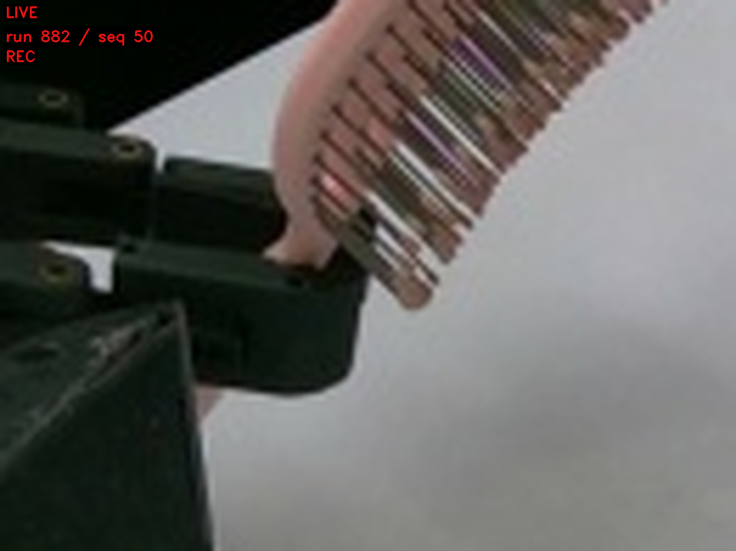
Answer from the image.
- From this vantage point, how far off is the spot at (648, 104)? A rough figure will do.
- About 16 inches
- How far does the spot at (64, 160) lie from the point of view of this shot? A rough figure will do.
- About 9 inches
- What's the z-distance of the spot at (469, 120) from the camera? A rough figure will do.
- About 7 inches
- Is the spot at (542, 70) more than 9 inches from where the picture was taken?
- No
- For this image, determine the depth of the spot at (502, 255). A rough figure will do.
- About 14 inches
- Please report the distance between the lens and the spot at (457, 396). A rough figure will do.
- About 13 inches
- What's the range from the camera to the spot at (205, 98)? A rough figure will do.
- About 23 inches
